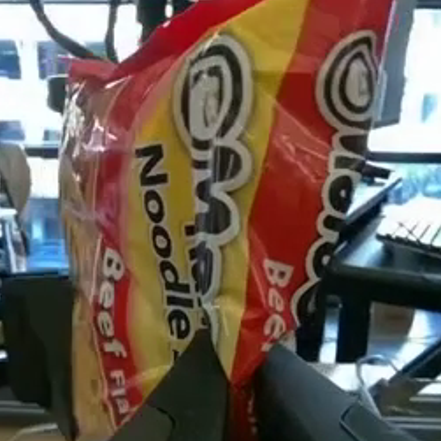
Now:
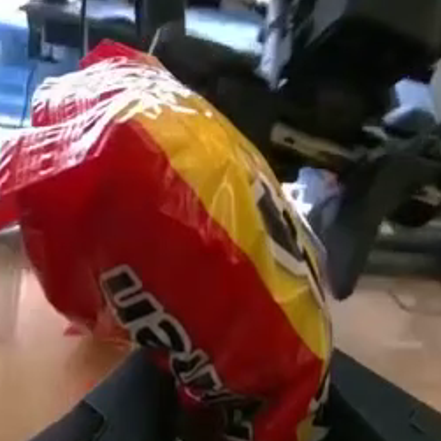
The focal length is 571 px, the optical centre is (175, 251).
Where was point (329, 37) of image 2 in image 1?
moved
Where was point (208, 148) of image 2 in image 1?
moved
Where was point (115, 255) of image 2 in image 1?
moved
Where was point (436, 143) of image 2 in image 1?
moved
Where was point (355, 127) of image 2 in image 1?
moved
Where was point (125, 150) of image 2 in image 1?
moved
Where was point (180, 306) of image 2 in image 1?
moved
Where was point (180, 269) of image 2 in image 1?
moved
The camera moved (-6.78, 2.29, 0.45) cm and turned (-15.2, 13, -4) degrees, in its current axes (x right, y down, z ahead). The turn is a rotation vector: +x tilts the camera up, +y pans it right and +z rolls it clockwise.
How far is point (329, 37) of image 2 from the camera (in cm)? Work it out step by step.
Match in image 1: it moved, so can't triangulate
Depth by eye ≈ 25.4 cm
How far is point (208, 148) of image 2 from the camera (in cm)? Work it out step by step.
Match in image 1: it moved, so can't triangulate
Depth by eye ≈ 7.6 cm
